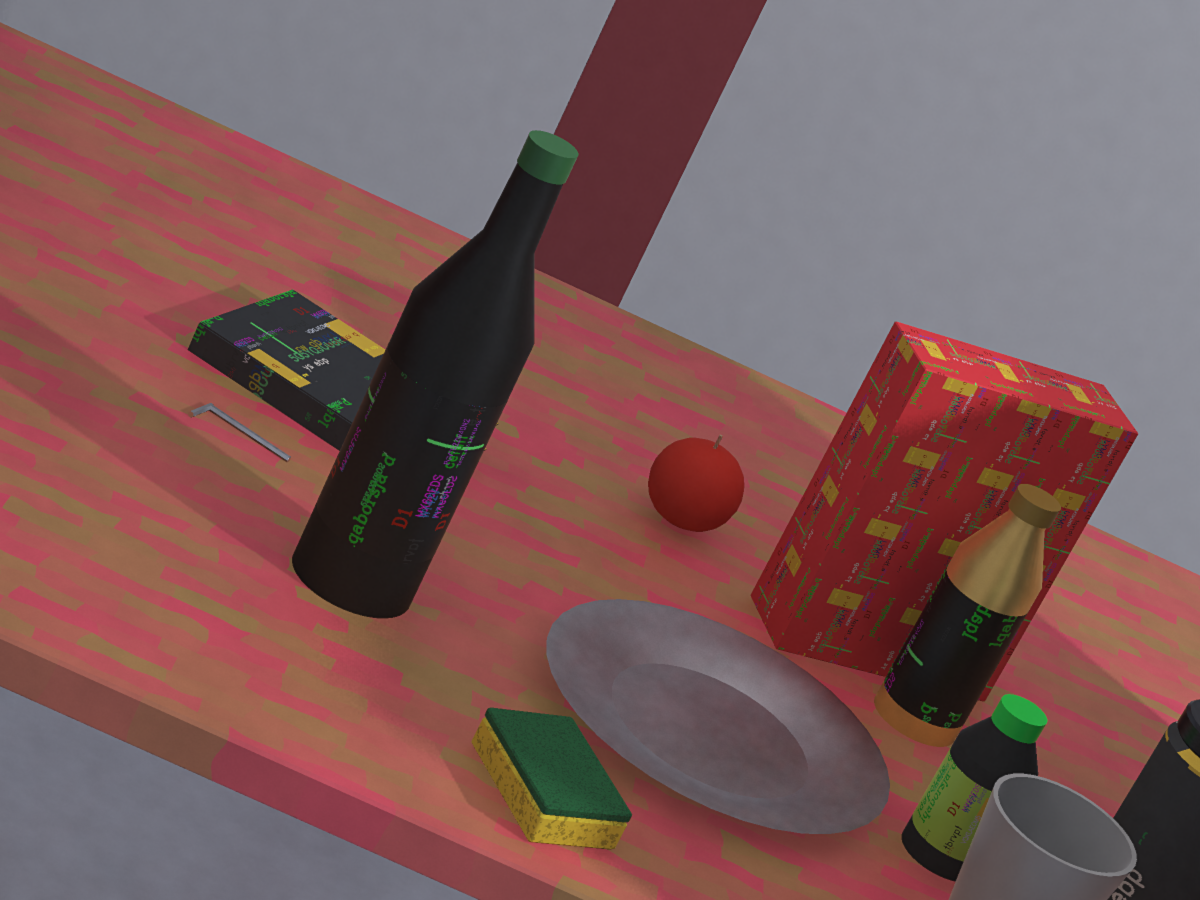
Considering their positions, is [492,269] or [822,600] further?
[822,600]

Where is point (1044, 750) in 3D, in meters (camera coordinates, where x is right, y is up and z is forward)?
(0.292, -0.197, 2.087)

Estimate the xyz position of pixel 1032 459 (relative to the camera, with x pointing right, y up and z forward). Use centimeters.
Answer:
(27.4, -0.6, 201.5)

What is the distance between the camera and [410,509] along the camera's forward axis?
1.827m

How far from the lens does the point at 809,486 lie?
2.060 metres

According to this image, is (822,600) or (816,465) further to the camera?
(816,465)

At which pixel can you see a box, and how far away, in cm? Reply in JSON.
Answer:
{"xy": [931, 491], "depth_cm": 201.0}

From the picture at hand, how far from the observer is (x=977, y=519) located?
6.659 ft

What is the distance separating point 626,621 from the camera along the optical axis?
1.963m

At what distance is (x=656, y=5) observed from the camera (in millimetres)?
3102

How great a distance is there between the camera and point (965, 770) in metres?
1.860

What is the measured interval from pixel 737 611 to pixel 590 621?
0.162 m

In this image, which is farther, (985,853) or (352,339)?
(352,339)

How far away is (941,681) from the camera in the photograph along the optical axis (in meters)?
2.002

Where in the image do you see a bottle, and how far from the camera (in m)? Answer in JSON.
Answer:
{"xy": [971, 783], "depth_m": 1.858}

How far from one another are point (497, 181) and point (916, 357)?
8.116 ft

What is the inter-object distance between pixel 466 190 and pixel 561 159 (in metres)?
2.672

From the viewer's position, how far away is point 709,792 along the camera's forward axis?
1830 mm

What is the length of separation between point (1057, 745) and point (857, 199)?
7.513 feet
